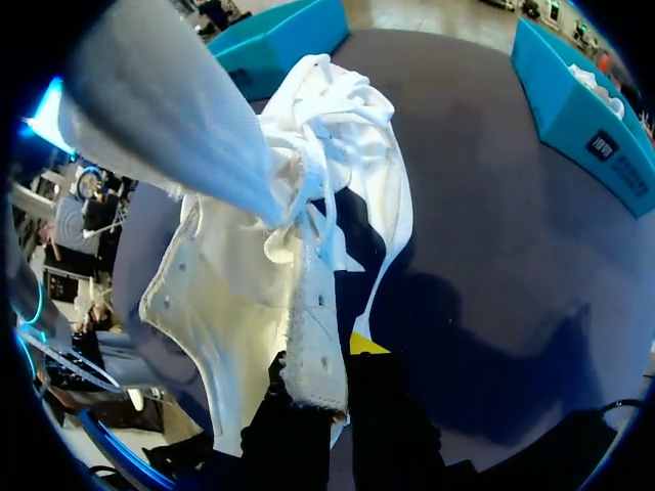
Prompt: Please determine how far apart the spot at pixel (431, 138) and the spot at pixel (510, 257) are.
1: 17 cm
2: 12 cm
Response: 1

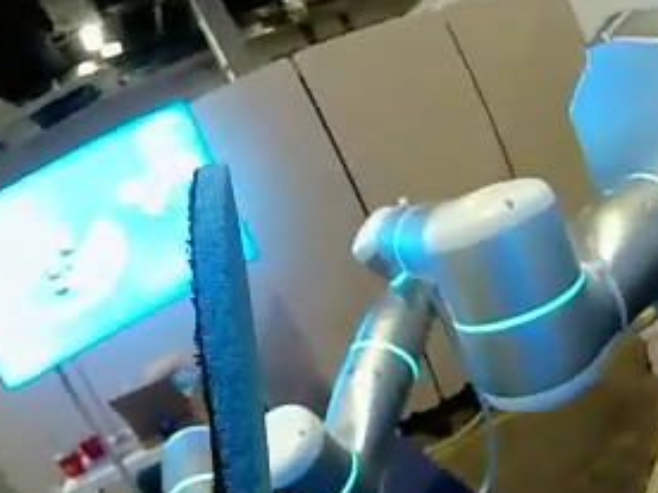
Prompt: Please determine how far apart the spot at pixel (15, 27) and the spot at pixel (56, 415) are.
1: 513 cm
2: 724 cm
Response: 1

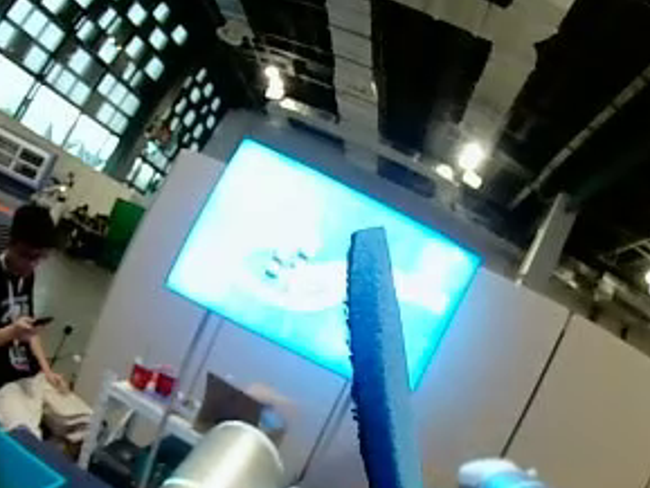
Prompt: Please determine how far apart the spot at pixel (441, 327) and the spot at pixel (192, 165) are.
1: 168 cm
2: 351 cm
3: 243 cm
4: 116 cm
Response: 1

